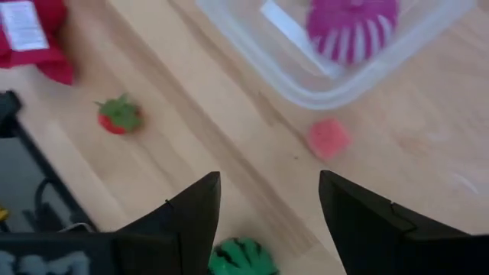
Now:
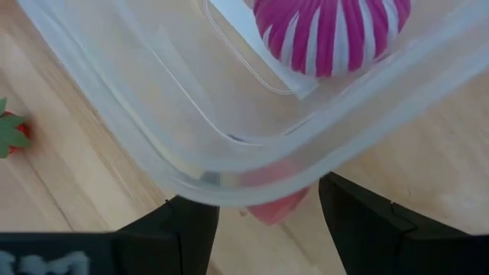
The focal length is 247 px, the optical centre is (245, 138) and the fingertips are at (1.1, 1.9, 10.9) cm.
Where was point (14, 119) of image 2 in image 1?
[131, 108]
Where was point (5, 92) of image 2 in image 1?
[121, 90]
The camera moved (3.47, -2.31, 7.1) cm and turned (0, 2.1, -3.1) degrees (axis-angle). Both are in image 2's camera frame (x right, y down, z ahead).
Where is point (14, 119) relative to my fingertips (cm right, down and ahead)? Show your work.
Match in image 1: (131, 108)
Lens distortion: small
Corrected for the turn = (131, 108) rotated by (0, -2.1, 3.1) degrees = (122, 101)
Parallax in x = 122 − 14 = 108 px
Pixels from centre = 122 − 245 = -123 px
Depth = (focal length × move right − pixels from centre × move ahead) / parallax = (247 × 3.47 − (-123) × 7.1) / 108 = (857.09 − (-873.3)) / 108 = 1730.39 / 108 = 16.0 cm
Right of the camera ≈ -15.1 cm
Down from the camera ≈ -1.3 cm
From the fingertips = (right, down, depth) − fingertips = (-15.1, -1.3, 16.0) − (1.1, 1.9, 10.9) = (-16.2, -3.2, 5.1) cm
Between the fingers? no
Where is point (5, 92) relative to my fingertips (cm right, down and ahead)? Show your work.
Match in image 1: (121, 90)
Lens distortion: small
Corrected for the turn = (121, 90) rotated by (0, -2.1, 3.1) degrees = (112, 82)
Parallax in x = 112 − 5 = 107 px
Pixels from centre = 112 − 245 = -133 px
Depth = (focal length × move right − pixels from centre × move ahead) / parallax = (247 × 3.47 − (-133) × 7.1) / 107 = (857.09 − (-944.3)) / 107 = 1801.39 / 107 = 16.8 cm
Right of the camera ≈ -16.5 cm
Down from the camera ≈ -3.2 cm
From the fingertips = (right, down, depth) − fingertips = (-16.5, -3.2, 16.8) − (1.1, 1.9, 10.9) = (-17.6, -5.1, 5.9) cm
Between the fingers? no
